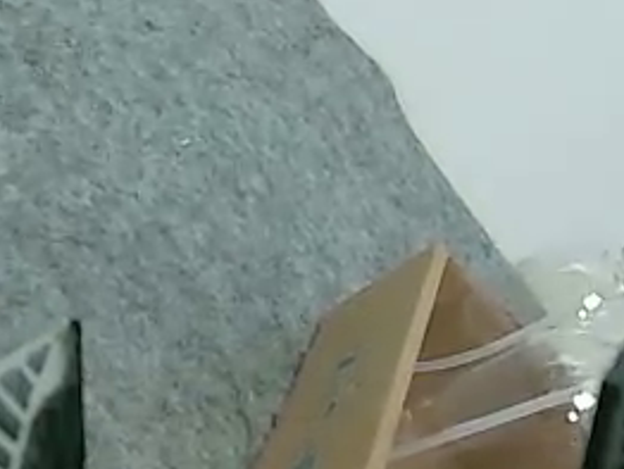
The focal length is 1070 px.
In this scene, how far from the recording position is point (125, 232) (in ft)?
0.960

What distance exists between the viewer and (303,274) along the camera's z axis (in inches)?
13.69

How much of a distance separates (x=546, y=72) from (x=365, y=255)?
5.90 inches

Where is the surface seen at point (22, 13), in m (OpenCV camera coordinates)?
(-0.085, -0.065, 0.309)

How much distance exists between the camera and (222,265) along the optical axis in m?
0.318

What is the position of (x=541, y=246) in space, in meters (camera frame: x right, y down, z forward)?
(0.105, 0.005, 0.501)

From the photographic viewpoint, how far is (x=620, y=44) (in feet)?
1.505

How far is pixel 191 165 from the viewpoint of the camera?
33.2 centimetres

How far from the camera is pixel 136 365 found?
10.57 inches

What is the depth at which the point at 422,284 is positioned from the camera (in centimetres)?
31.0

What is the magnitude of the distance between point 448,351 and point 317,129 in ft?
0.348

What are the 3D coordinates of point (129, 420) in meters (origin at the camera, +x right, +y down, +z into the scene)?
(-0.044, 0.045, 0.257)

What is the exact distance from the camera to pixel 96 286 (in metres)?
0.272

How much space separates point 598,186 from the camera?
0.480m
